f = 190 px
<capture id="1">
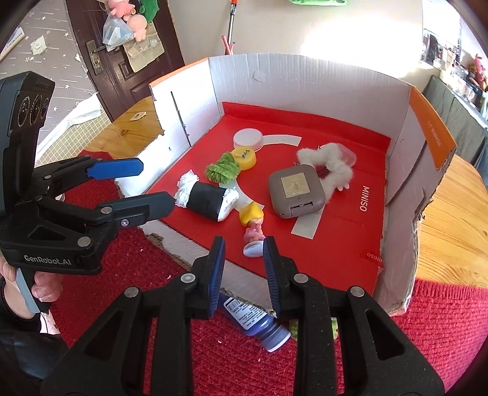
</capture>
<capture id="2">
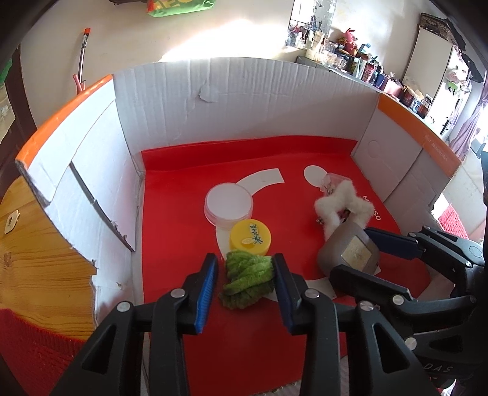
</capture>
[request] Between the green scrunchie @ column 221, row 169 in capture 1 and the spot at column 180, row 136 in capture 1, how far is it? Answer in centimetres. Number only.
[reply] 10.3
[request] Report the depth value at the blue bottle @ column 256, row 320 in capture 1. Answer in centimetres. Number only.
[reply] 10.1
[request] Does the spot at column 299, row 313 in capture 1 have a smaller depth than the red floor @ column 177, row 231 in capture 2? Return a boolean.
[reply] true
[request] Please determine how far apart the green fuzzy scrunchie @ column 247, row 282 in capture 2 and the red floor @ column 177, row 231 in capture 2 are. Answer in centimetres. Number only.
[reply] 7.1
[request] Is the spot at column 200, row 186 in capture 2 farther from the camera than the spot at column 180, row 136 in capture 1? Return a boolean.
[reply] false
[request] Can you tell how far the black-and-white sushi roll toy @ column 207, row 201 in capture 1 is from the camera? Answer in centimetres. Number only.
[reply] 16.9
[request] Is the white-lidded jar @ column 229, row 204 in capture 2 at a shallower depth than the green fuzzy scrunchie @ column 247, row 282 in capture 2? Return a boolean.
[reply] false
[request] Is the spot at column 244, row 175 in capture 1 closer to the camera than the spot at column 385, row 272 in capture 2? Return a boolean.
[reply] false
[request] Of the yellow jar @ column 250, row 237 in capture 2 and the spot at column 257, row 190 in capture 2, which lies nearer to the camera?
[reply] yellow jar @ column 250, row 237 in capture 2
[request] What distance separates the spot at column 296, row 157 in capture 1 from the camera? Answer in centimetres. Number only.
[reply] 21.9
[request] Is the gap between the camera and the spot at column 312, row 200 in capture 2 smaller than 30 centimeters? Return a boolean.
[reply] true
